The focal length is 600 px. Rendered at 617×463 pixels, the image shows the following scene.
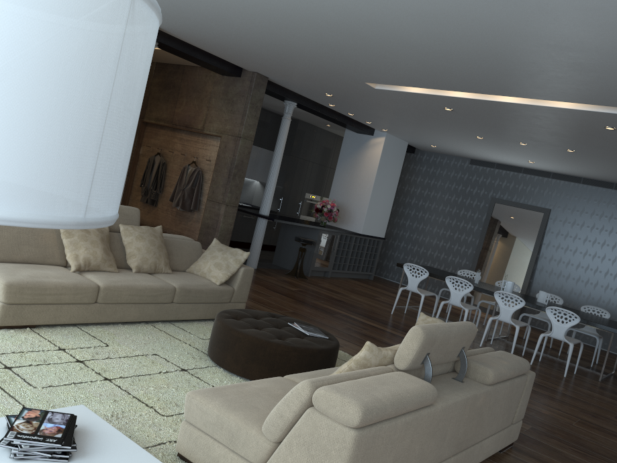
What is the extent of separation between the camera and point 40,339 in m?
4.26

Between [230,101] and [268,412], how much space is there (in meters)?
6.67

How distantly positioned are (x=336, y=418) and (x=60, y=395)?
1.82 metres

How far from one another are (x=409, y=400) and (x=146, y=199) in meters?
7.93

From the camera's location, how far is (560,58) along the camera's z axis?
185 inches

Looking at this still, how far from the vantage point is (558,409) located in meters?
5.85

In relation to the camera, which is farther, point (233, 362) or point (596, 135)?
point (596, 135)

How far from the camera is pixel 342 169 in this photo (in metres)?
12.3

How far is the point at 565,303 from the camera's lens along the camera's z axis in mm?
11168

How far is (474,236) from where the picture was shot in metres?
12.4

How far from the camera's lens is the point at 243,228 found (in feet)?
41.0

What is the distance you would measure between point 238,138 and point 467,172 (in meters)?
5.84

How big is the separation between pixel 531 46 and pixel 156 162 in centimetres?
681

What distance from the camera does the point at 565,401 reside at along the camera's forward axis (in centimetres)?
624

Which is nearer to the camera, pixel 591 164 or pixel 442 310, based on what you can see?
pixel 591 164

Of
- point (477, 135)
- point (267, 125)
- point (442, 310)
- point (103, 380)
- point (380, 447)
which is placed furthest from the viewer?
point (267, 125)

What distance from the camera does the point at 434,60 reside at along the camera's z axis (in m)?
5.70

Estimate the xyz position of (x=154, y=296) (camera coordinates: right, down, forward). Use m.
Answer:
(-1.35, 0.57, 5.25)

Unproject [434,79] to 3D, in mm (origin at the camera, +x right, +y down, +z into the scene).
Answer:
(1361, -1644, 6449)

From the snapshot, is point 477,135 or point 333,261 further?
point 333,261

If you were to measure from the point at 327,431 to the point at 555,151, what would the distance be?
784cm

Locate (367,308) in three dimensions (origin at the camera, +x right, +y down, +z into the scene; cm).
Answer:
(89, 117, 897)

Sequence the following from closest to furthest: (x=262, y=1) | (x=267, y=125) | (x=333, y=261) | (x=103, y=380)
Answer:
(x=103, y=380), (x=262, y=1), (x=333, y=261), (x=267, y=125)
